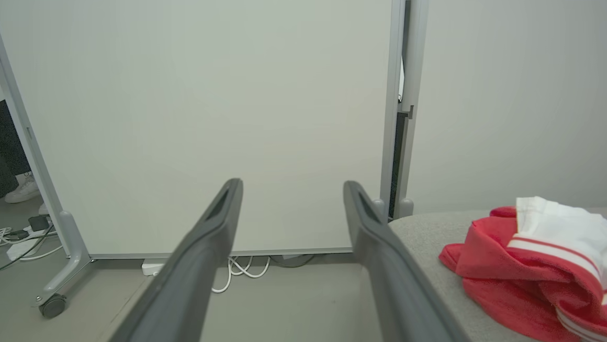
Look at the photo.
Am I right that pixel column 104, row 245 is closer to the camera than pixel column 446, row 103, or not? Write 1 for yes and 0 for no.

0

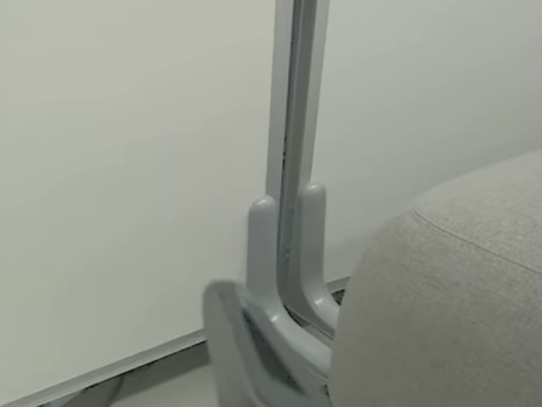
Am I right that pixel column 493, row 141 is closer to the camera than pixel column 8, row 91, or not? Write 1 for yes and 0 for no.

0

